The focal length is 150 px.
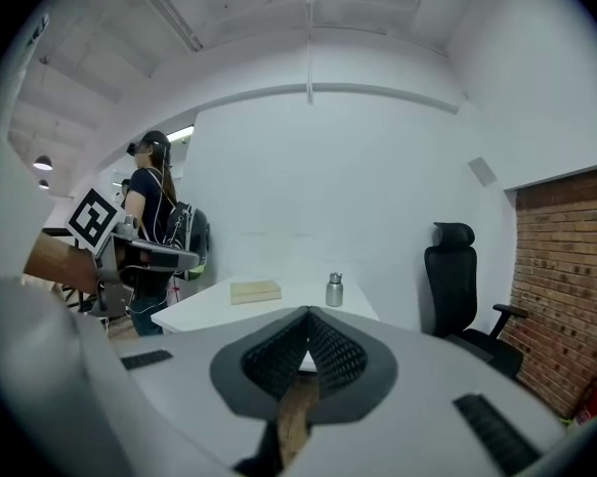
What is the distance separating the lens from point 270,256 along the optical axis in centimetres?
97.7

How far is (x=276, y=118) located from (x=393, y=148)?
2.803 ft

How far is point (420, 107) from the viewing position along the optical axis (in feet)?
2.54

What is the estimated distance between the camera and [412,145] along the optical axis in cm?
81.0

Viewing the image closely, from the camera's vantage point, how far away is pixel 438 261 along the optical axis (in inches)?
26.96

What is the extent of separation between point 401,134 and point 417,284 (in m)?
1.04

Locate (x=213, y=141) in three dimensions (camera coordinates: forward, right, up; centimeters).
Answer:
(103.3, -69.1, 76.3)

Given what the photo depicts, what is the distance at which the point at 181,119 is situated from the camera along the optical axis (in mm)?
1121

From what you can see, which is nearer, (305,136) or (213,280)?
(305,136)

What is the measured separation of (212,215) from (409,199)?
52.90 inches

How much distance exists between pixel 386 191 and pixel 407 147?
38.1 cm

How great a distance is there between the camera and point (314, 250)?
93.3 centimetres

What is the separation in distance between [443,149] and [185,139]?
419.2 cm

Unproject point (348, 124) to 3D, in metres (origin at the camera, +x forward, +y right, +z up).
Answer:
(0.873, 0.335, 0.781)

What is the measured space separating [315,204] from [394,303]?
0.82 meters

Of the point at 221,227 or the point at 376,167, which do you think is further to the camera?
the point at 221,227

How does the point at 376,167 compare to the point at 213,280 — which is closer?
the point at 376,167

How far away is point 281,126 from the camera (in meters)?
0.94

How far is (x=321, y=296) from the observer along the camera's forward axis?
74.9 cm

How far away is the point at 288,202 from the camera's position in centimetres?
94.9

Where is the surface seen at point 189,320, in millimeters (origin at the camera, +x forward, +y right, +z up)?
(457, -385, -292)
